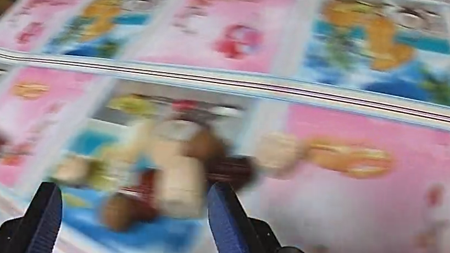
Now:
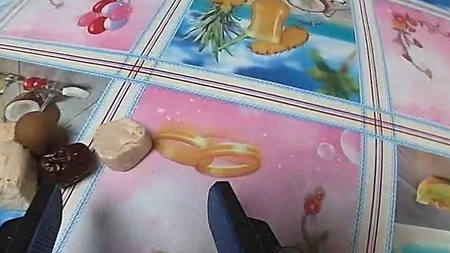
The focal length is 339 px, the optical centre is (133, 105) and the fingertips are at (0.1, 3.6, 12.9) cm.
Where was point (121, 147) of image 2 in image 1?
[280, 157]
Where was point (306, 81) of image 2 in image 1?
[419, 92]
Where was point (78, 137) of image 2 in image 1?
[238, 150]
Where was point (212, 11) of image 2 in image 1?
[332, 33]
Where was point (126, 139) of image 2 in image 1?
[283, 150]
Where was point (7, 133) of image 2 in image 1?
[173, 150]
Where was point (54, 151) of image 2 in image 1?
[221, 163]
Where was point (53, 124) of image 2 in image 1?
[214, 140]
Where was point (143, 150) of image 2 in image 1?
[297, 160]
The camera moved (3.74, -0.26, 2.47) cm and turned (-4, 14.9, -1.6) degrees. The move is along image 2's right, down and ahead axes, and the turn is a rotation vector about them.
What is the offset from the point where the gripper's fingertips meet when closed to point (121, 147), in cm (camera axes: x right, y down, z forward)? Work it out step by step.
Match in image 1: (280, 157)
Lens distortion: too large to triangulate
Depth ≈ 15.0 cm
Right of the camera = (x - centre x) · depth / focal length = (121 - 133) · 15.0 / 339 = -0.5 cm
Down from the camera = (y - centre y) · depth / focal length = (147 - 105) · 15.0 / 339 = 1.9 cm
From the fingertips = (right, down, depth) - fingertips = (-0.5, 1.9, 15.0) - (0.1, 3.6, 12.9) = (-0.6, -1.7, 2.1) cm
Between the fingers? no
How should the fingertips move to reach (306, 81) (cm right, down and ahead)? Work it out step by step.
Match in image 1: (419, 92)
Lens distortion: too large to triangulate
Depth ≈ 17.4 cm
Right of the camera ≈ 9.8 cm
Down from the camera ≈ -1.4 cm
From the fingertips = (right, down, depth) - fingertips = (9.8, -1.4, 17.4) - (0.1, 3.6, 12.9) = (9.7, -5.0, 4.5) cm
Between the fingers? no
